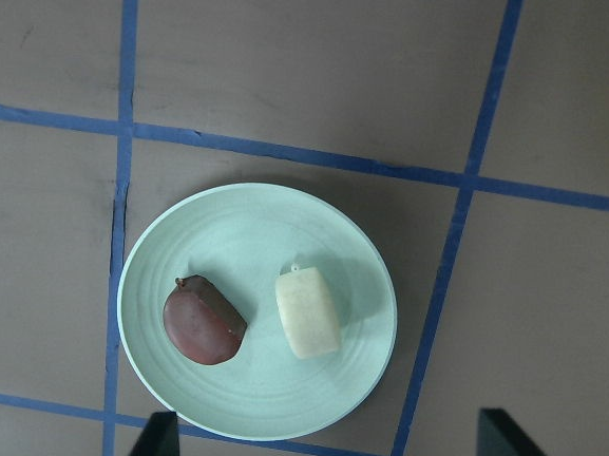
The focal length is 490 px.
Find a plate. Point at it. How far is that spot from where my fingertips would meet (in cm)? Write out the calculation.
Where the fingertips would meet: at (324, 421), depth ≈ 16.0 cm
Plate: at (238, 234), depth ≈ 35.5 cm
Ahead = object depth - fingertip depth = 35.5 - 16.0 = 19.5 cm
Right of the fingertips ≈ -4.9 cm
Down from the fingertips ≈ -6.5 cm
Straight-line distance = √(ahead² + right² + down²) = √(19.5² + (-4.9)² + (-6.5)²) = 21.1 cm
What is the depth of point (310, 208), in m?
0.335
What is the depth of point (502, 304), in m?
0.362
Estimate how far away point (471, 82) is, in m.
0.319
